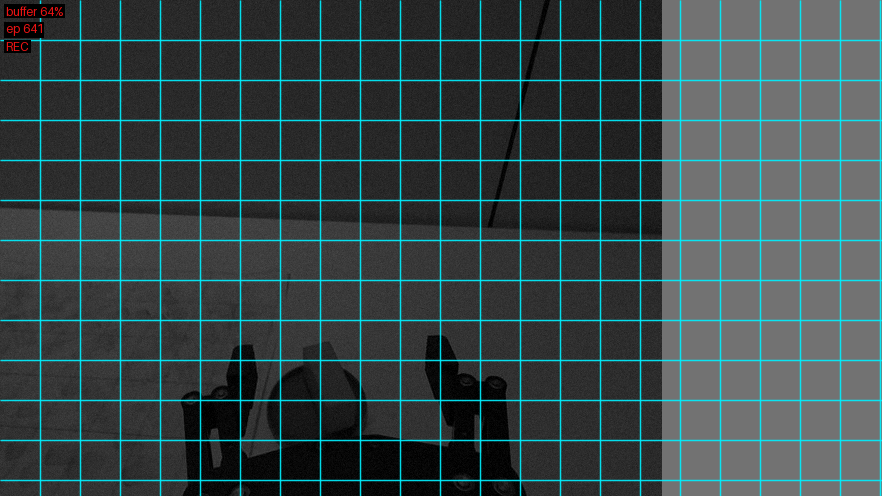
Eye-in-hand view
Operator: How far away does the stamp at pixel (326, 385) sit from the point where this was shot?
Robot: 24 cm
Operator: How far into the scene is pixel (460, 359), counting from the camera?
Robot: 31 cm
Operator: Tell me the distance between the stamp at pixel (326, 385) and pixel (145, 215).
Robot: 30 cm
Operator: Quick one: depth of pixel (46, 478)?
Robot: 25 cm
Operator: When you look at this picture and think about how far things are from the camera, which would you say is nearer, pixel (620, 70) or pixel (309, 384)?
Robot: Pixel (309, 384)
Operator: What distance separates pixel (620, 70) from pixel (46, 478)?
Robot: 53 cm
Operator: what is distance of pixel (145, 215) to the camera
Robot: 44 cm
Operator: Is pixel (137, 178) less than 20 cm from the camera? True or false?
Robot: False
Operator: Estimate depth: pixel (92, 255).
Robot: 38 cm
